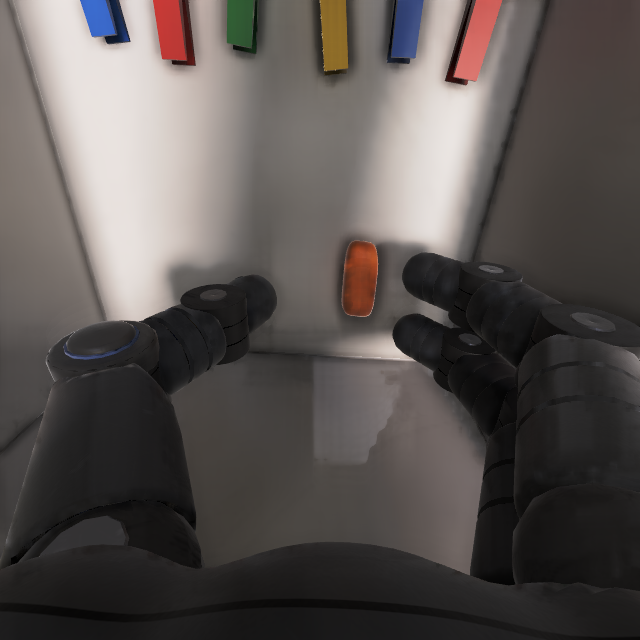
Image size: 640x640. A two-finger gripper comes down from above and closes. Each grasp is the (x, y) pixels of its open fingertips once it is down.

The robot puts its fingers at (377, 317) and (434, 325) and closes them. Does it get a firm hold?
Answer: No

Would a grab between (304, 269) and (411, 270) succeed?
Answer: Yes

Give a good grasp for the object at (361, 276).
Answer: [[322, 273], [392, 276]]

